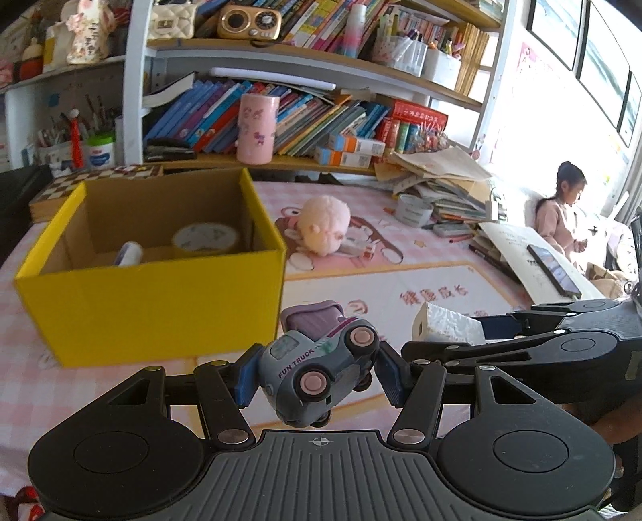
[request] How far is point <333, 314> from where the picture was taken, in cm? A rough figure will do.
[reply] The range from the camera to point <333, 314> is 13 cm.
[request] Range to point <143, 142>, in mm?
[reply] Point <143, 142> is at a depth of 556 mm.
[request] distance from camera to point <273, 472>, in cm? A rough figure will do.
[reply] The estimated depth of point <273, 472> from the camera is 5 cm.
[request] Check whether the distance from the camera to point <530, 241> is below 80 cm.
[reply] Yep
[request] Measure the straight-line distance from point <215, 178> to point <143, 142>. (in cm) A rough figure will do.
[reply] Between point <215, 178> and point <143, 142>, the distance is 38 cm.
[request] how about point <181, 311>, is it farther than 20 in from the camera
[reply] Nope
